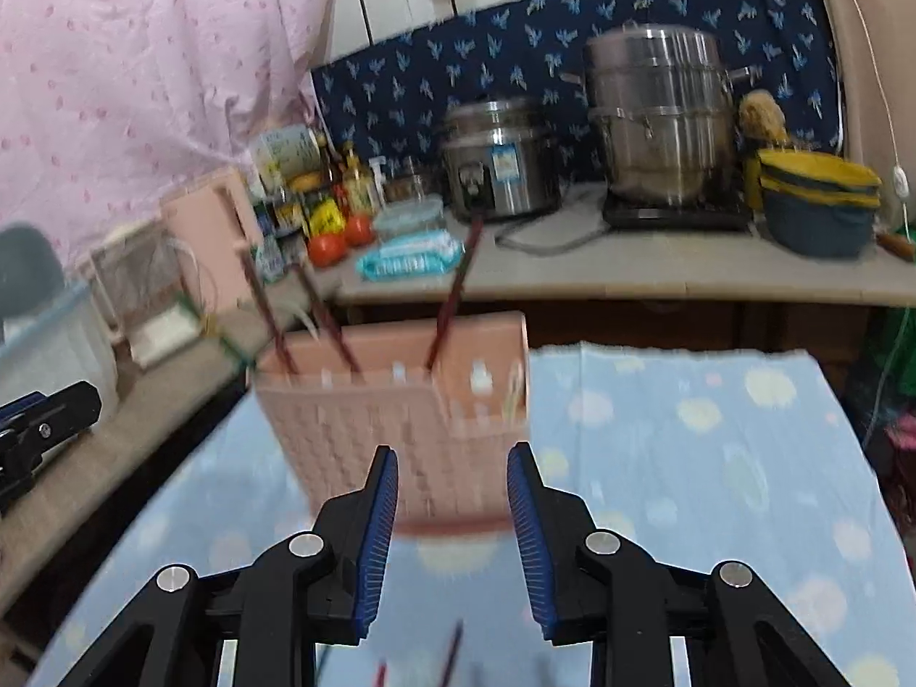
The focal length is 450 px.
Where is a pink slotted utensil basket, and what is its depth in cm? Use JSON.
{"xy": [406, 412], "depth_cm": 26.6}
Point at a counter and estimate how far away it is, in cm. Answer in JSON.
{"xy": [667, 275], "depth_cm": 58.0}
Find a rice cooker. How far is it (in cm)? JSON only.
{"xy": [500, 159], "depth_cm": 84.1}
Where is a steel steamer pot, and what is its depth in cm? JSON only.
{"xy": [659, 115], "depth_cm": 60.9}
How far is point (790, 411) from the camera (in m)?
0.338
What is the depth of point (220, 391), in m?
0.547
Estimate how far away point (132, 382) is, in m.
0.578
